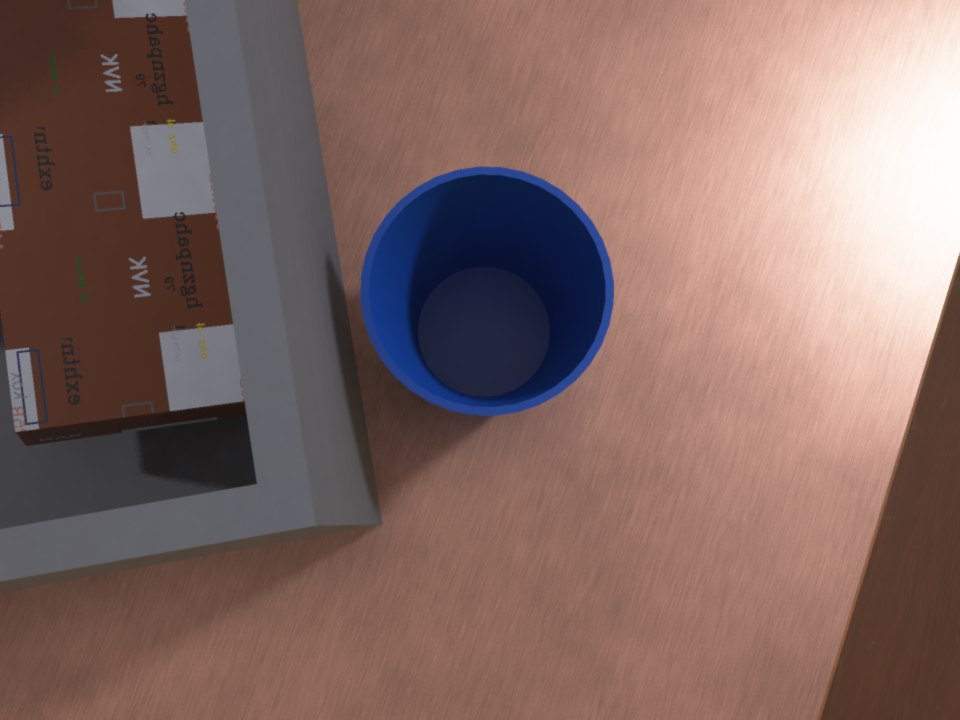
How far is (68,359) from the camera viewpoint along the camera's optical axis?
441mm

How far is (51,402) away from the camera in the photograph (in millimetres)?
437

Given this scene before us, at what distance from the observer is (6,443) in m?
0.495

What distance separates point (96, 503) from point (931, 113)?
15.92 inches

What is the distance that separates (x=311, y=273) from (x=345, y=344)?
91mm

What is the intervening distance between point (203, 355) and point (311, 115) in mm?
115

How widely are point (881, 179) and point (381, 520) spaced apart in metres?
0.267

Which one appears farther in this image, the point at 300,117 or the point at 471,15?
the point at 471,15

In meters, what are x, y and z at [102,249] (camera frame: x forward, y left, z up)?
(0.452, 0.147, 0.043)

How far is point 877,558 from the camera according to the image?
1321mm

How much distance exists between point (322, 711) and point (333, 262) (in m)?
0.186

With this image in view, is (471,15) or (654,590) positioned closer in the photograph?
(654,590)

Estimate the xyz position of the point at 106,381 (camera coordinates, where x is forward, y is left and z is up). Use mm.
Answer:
(444, 142, -8)

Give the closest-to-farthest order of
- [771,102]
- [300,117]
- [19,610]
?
[300,117] → [19,610] → [771,102]

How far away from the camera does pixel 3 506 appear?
0.492 m

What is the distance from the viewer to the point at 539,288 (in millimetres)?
499

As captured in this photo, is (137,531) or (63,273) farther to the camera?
(63,273)

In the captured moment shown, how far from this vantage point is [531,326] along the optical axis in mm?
503

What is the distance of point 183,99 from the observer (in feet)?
1.551

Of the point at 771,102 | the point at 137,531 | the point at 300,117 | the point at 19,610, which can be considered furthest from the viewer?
the point at 771,102

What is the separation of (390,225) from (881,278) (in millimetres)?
230

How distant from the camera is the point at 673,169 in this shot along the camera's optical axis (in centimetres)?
51.8

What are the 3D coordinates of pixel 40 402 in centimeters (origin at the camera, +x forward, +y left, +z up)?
(43.6, 16.5, -1.6)
